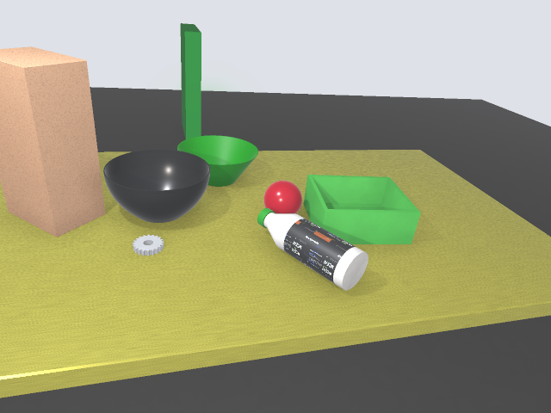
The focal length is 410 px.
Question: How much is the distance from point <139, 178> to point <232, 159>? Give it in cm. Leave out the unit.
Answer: 20.9

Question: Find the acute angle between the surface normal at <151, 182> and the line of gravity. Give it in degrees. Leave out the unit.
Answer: 53

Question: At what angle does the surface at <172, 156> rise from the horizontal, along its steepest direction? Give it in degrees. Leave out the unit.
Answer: 84

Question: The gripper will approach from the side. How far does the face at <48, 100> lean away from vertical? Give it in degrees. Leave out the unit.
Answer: 0

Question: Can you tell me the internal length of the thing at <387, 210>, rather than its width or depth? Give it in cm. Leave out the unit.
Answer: 14.6

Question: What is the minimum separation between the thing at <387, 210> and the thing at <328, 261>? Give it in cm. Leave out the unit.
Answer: 1.9

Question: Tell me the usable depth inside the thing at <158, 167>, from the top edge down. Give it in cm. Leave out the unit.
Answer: 7.6

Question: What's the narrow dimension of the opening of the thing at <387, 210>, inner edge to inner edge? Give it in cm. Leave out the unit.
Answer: 12.1

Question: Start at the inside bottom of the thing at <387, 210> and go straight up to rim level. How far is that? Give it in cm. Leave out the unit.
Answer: 5.5

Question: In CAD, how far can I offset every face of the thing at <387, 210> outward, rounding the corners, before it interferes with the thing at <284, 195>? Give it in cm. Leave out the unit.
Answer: 1.7

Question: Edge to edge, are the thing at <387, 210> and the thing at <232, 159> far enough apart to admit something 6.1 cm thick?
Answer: yep

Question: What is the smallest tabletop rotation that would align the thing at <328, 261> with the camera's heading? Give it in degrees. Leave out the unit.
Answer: 48

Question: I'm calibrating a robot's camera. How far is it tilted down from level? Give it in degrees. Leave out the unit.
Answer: 29

